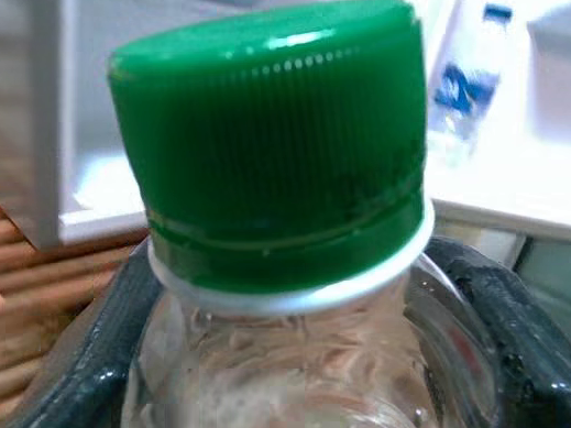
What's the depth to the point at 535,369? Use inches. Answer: The depth is 2.4 inches.
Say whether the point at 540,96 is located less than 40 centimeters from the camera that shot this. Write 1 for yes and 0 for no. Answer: 0
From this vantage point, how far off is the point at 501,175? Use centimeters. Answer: Roughly 59.8 centimeters from the viewpoint.
